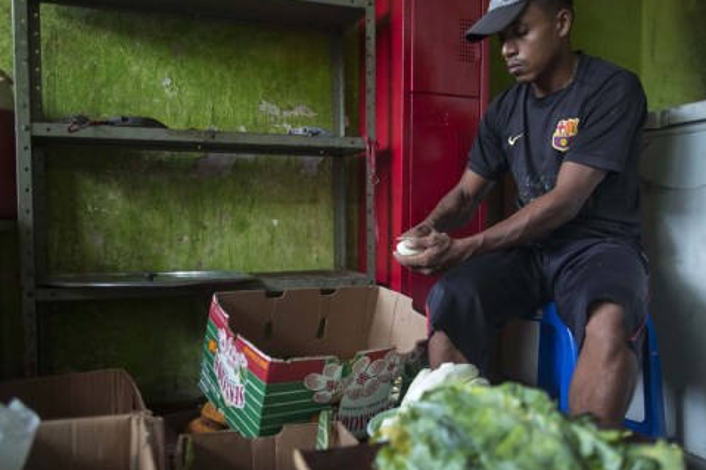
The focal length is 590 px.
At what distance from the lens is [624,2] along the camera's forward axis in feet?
9.04

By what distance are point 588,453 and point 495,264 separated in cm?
94

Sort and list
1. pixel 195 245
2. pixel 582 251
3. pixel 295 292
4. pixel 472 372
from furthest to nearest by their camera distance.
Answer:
pixel 195 245, pixel 295 292, pixel 582 251, pixel 472 372

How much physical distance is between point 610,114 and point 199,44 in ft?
4.78

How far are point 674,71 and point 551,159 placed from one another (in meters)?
1.51

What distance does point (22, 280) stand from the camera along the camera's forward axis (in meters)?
1.73

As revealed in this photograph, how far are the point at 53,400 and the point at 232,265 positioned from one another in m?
0.80

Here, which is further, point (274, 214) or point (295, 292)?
point (274, 214)

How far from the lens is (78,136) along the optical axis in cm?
174

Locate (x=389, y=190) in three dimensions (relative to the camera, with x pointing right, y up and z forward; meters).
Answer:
(0.13, 0.16, 2.13)

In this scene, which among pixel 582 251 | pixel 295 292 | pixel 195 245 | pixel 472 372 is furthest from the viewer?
pixel 195 245

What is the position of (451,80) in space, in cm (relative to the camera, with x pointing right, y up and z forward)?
(35, 55, 209)

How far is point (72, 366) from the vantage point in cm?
209

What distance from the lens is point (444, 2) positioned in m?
2.05

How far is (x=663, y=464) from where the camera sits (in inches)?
29.2

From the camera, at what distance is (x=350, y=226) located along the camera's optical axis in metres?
2.38

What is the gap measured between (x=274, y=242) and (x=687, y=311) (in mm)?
1438

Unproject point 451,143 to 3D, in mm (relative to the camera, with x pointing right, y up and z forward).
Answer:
(353, 325, 2097)

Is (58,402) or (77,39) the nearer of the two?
(58,402)

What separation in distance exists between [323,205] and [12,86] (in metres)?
1.12

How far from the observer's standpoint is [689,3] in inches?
105

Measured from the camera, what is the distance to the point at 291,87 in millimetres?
2318
